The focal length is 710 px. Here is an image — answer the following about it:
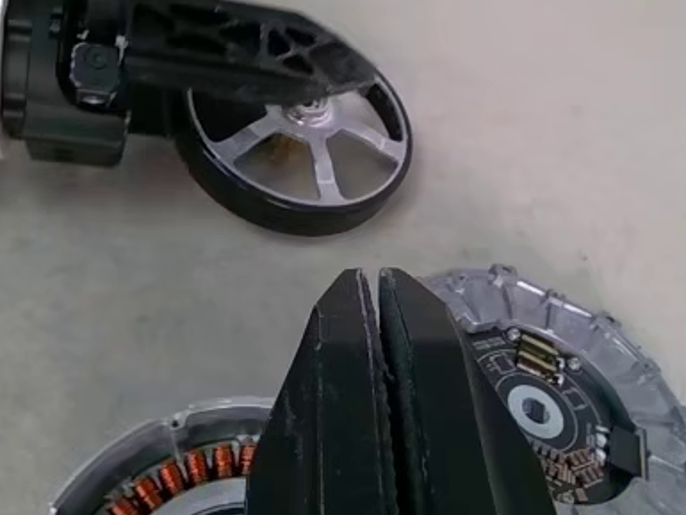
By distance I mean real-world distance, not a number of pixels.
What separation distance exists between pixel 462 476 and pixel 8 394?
15.9cm

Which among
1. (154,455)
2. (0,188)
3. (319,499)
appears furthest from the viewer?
(0,188)

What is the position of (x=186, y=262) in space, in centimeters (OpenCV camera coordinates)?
(-5.0, 0.1, 22.0)

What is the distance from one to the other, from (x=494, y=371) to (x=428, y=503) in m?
0.13

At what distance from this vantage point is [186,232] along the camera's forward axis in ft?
0.75

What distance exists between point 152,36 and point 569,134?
172mm

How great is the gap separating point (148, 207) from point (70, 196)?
27mm

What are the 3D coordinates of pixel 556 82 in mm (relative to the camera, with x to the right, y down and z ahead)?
(90, -74, 299)

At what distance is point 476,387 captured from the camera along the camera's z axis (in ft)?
0.25

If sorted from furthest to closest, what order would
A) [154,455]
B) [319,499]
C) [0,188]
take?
1. [0,188]
2. [154,455]
3. [319,499]

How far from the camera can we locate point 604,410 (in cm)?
19.6

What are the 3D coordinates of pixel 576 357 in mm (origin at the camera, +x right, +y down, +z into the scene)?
(64, 27, 203)

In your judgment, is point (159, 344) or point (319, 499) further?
point (159, 344)

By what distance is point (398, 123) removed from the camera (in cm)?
24.9

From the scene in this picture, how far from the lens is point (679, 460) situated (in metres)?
0.19

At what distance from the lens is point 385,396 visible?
0.07m

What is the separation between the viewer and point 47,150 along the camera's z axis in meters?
0.19

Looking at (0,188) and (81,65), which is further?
(0,188)

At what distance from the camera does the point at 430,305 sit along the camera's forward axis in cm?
8.7

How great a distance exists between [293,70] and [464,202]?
0.275ft

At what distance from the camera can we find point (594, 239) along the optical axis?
244 mm

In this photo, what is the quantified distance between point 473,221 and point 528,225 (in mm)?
19

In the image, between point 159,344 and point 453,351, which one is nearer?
point 453,351
